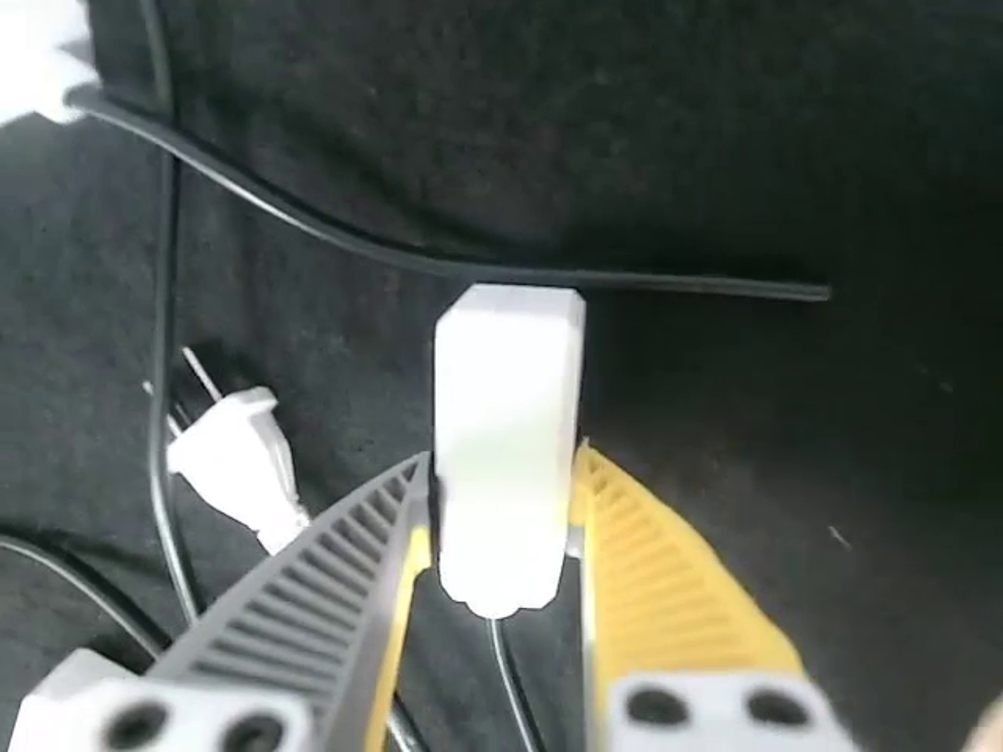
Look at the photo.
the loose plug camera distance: 14 cm
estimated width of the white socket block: 2 cm
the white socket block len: 6 cm
